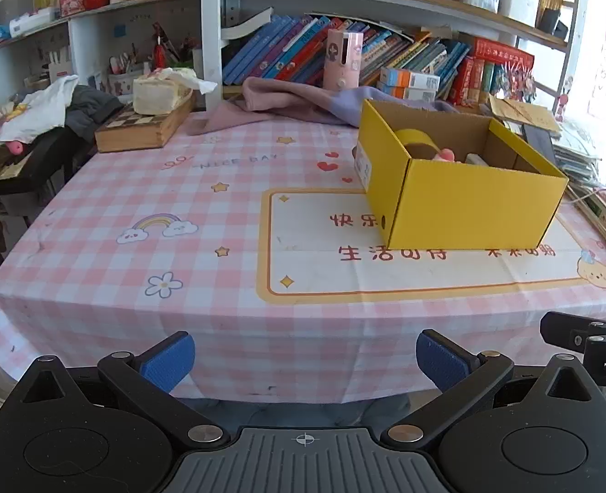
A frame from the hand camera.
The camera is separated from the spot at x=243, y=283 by 33.8 centimeters.
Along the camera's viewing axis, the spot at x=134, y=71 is 79.8 centimeters out.
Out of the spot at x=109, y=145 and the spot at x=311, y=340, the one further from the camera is the spot at x=109, y=145.
